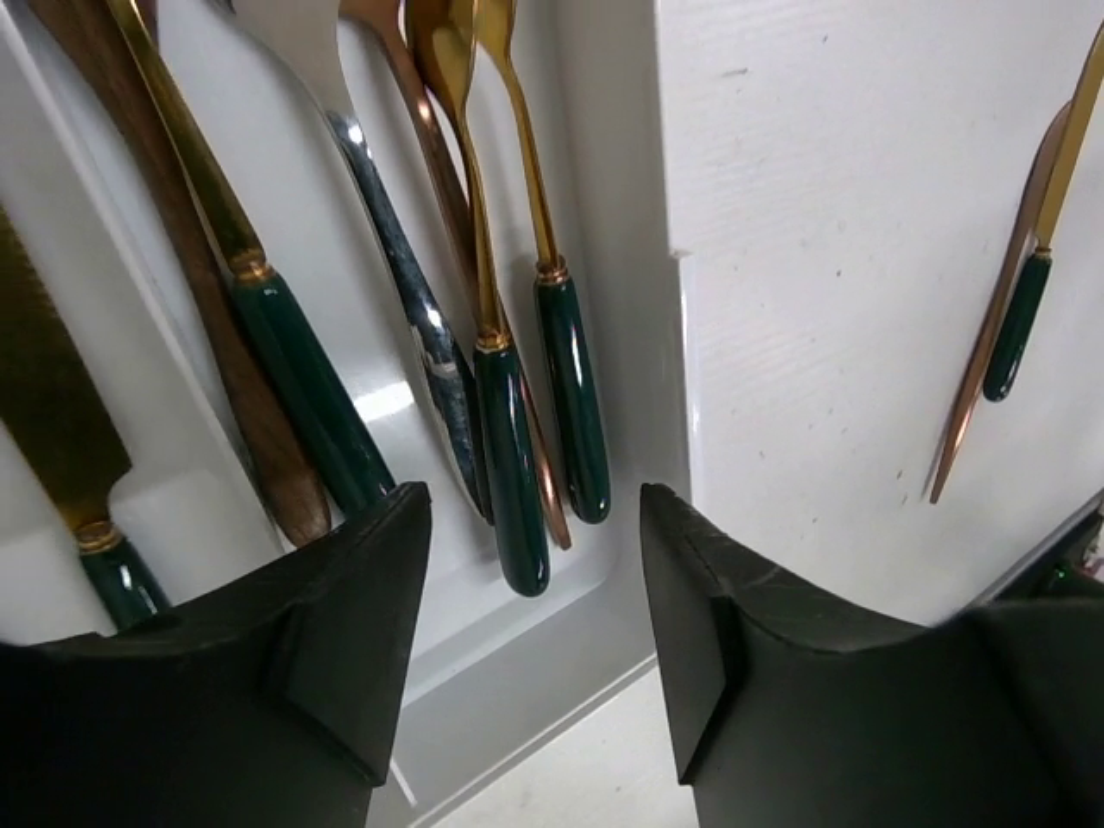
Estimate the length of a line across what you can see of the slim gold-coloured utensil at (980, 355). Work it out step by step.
Actual size ≈ 20.9 cm
Edge pixels: (931, 502), (1063, 108)
Size in the image = √((1063 - 931)² + (502 - 108)²) = 416 px
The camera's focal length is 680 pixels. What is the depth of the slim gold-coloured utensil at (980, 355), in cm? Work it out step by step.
Distance from the camera = focal length × actual size / size in the image = 680 × 20.9 / 416 = 34.2 cm
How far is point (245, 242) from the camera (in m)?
0.13
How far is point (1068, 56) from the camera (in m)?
0.29
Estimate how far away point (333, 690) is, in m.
0.09
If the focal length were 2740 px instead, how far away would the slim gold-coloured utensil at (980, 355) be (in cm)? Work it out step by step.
Distance from the camera = focal length × actual size / size in the image = 2740 × 20.9 / 416 = 137.7 cm
